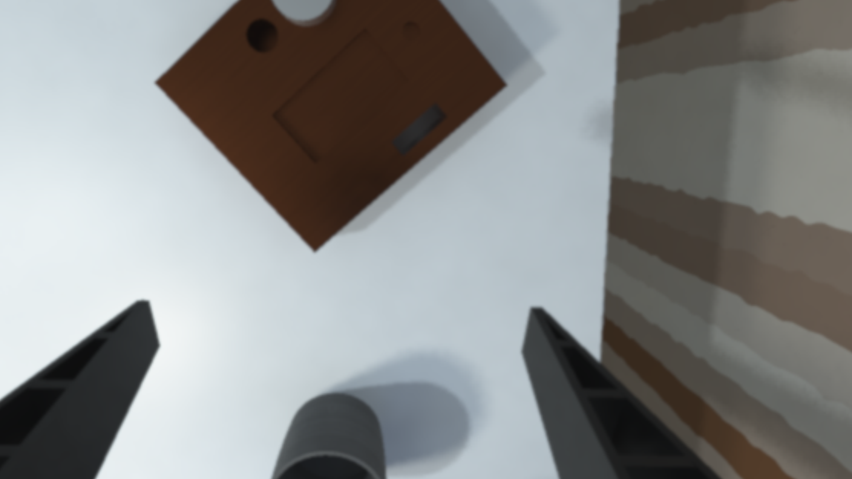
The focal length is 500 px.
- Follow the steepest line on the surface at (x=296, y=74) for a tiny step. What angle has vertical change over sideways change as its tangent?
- Roughly 0°.
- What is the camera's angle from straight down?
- Roughly 15°.
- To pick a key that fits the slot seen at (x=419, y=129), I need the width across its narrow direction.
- Roughly 1.2 cm.
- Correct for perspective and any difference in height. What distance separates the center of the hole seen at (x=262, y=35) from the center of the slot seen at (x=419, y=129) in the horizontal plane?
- Roughly 11.5 cm.
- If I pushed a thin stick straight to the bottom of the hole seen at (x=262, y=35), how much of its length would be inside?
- Roughly 3.0 cm.
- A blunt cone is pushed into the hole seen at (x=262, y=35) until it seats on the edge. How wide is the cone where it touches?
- Roughly 2.0 cm.
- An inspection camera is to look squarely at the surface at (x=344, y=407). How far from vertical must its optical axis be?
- Roughly 86°.
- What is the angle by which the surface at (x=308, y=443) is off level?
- Roughly 89°.
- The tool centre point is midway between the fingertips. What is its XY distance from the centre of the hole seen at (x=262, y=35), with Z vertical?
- Roughly 12.6 cm.
